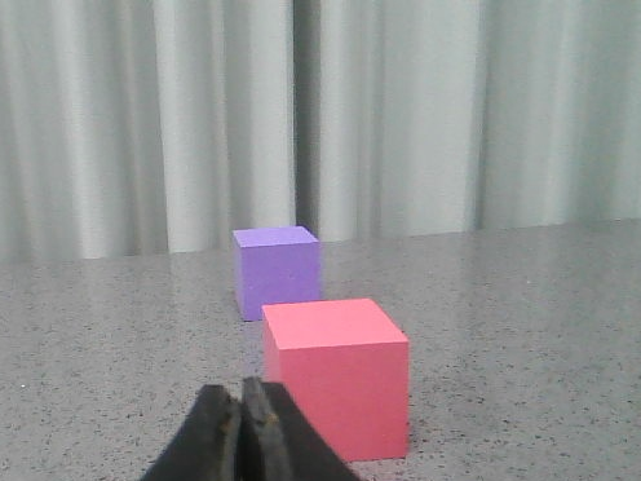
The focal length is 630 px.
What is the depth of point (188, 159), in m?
0.689
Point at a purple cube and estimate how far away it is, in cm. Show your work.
Location: (277, 269)
Endpoints: (236, 275), (320, 270)
Span in pixels = √((320 − 236)² + (275 − 270)²) = 84 px
Physical span ≈ 6.5 cm
Depth = focal length × physical span ÷ span in pixels = 630 × 6.5 ÷ 84 = 48.8 cm
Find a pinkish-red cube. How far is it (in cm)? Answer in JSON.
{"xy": [336, 375], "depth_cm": 28.9}
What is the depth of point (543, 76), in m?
0.724
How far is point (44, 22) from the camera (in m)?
0.644
